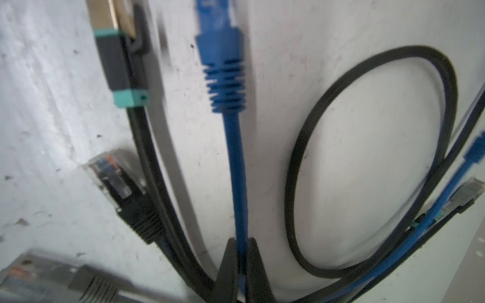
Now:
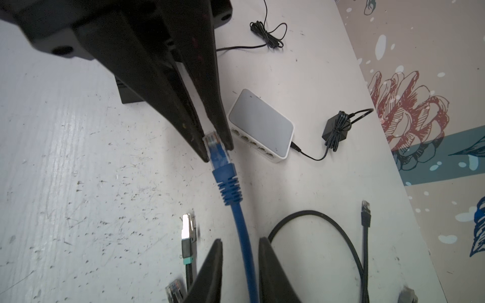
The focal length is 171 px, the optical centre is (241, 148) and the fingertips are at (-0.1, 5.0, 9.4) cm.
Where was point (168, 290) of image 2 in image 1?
[91, 172]
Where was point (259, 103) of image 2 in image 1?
out of view
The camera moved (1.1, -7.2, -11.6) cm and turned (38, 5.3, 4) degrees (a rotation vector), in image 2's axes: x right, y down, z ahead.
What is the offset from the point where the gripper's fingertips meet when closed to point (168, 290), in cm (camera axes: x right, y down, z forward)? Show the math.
In image 1: (91, 172)
Lens distortion: small
Corrected for the turn = (91, 172) rotated by (-38, -5.3, -4) degrees = (-20, 363)
Parallax in x = -20 - 168 = -188 px
Pixels from centre = -20 - 241 = -261 px
Depth = (focal length × move right - pixels from centre × move ahead) / parallax = (171 × 1.1 - (-261) × (-11.6)) / (-188) = (188.1 - 3027.6) / (-188) = -2839.5 / (-188) = 15.1 cm
Right of the camera ≈ -6.5 cm
Down from the camera ≈ 11.8 cm
From the fingertips = (right, down, depth) - fingertips = (-6.5, 11.8, 15.1) - (-0.1, 5.0, 9.4) = (-6.4, 6.8, 5.7) cm
Between the fingers? no
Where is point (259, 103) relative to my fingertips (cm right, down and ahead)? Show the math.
In image 1: out of view, so can't triangulate
Estimated depth ≈ 26.0 cm
Right of the camera ≈ 2.8 cm
Down from the camera ≈ -6.5 cm
From the fingertips = (right, down, depth) - fingertips = (2.8, -6.5, 26.0) - (-0.1, 5.0, 9.4) = (2.9, -11.5, 16.6) cm
Between the fingers? no
